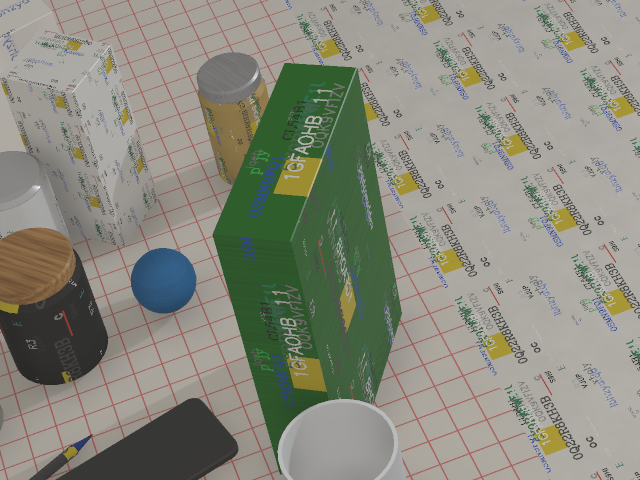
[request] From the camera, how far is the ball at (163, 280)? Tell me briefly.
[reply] 1.5 metres or so.
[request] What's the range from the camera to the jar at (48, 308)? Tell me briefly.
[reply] Somewhere near 1.4 metres.
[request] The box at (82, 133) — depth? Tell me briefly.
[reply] Roughly 1.5 metres.
